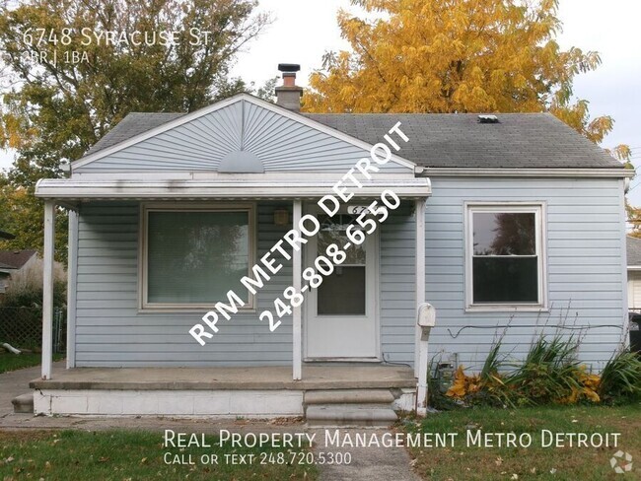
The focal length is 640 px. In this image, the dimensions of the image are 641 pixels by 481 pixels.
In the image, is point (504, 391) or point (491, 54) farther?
point (491, 54)

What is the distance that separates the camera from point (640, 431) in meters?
6.45

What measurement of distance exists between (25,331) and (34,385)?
9371mm

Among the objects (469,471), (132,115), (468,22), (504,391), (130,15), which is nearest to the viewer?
(469,471)

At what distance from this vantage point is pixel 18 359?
12961mm

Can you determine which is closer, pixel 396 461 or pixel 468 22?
pixel 396 461

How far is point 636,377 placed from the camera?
8117 mm

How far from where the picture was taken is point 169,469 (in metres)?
5.23

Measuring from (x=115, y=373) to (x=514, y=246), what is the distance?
5.47 m

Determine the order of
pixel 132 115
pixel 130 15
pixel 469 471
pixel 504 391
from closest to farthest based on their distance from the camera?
pixel 469 471, pixel 504 391, pixel 132 115, pixel 130 15

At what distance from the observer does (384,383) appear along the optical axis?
737 centimetres

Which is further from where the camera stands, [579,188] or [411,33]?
[411,33]

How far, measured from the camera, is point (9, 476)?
5031mm

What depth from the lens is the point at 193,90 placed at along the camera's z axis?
73.9ft

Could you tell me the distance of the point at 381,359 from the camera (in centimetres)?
849

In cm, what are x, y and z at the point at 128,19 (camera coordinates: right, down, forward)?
(-665, -767, 2223)

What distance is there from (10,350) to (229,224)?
828 centimetres

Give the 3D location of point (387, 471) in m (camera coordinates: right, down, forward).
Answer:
(0.56, 1.94, 5.38)

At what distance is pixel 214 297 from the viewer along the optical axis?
28.3ft

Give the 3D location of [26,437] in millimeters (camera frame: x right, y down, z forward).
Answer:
(-2934, 1961, 6395)

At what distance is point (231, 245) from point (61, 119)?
546 inches

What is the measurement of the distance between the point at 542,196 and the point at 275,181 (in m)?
3.62

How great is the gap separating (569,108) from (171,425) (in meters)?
15.0
